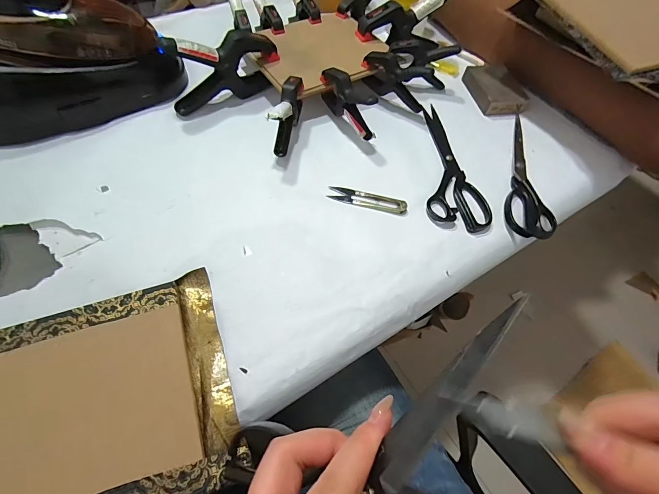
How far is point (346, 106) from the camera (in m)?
0.47
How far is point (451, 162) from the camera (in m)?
0.48
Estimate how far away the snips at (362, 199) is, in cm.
43.9
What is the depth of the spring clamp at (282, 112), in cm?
45.6
